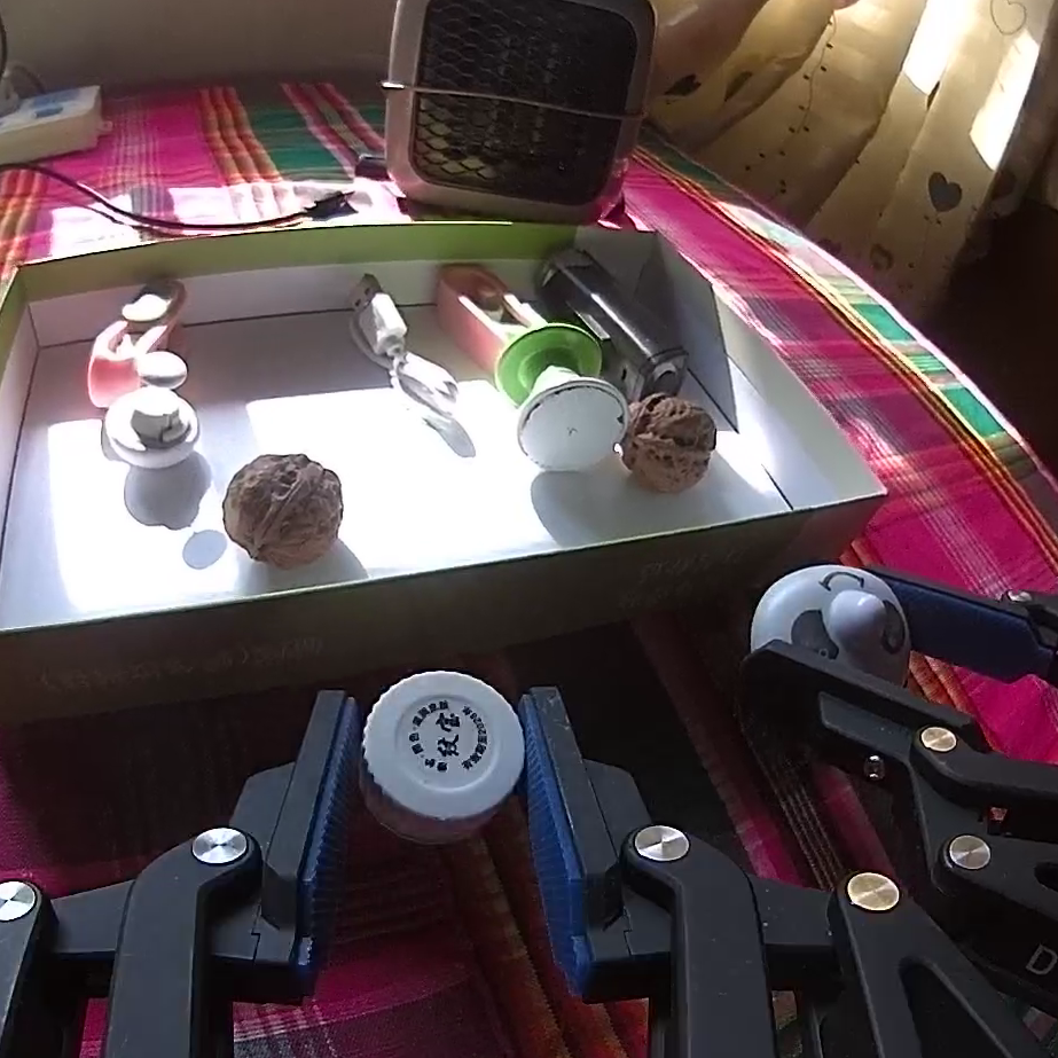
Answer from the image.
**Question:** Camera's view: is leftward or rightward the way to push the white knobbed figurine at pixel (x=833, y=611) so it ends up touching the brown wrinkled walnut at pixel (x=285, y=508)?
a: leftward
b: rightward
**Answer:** a: leftward

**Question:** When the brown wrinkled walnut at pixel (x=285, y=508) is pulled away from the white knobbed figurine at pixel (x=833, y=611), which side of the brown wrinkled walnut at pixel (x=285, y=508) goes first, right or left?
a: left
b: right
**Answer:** a: left

